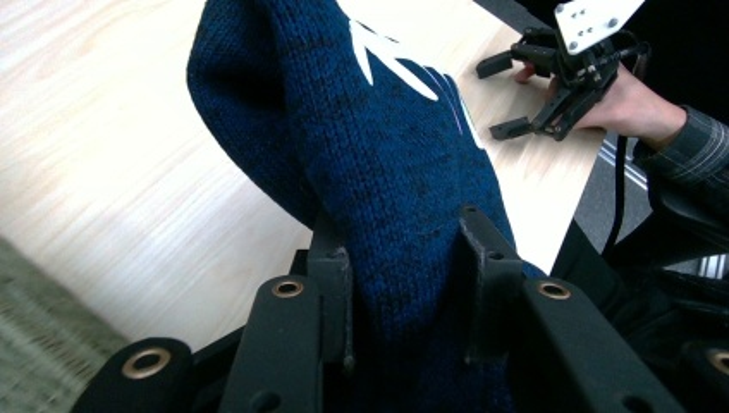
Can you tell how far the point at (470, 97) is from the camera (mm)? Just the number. 437
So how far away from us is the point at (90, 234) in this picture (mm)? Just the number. 288
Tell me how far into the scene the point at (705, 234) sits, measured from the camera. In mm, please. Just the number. 441
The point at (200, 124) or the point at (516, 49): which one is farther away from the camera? point at (516, 49)
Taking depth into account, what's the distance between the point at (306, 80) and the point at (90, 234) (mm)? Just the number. 293
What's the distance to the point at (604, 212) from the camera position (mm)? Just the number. 1281
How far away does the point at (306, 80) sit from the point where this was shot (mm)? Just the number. 80
